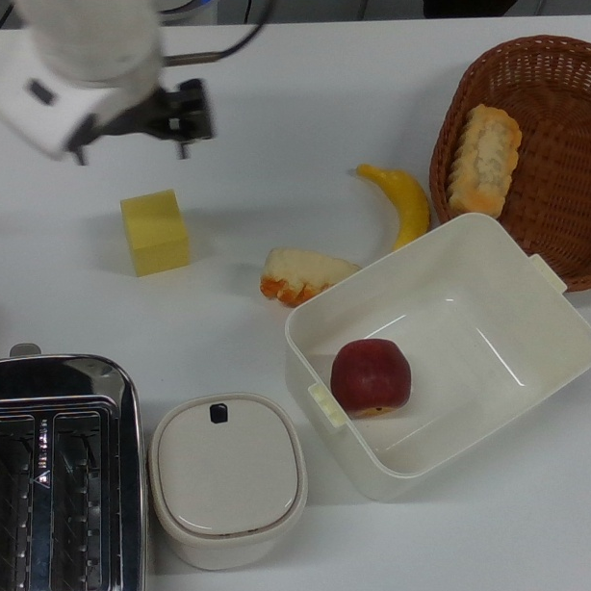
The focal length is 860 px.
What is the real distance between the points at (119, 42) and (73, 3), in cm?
6.2
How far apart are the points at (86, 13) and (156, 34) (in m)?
0.093
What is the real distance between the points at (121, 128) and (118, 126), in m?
0.006
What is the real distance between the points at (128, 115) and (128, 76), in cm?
6.6
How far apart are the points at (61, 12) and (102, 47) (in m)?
0.050
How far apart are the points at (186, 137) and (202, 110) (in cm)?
4.4
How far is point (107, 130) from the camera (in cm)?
65.9
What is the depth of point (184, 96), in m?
0.688
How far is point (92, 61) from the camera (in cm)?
54.9
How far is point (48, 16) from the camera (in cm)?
49.6
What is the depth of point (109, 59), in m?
0.552
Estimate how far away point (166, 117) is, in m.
0.722
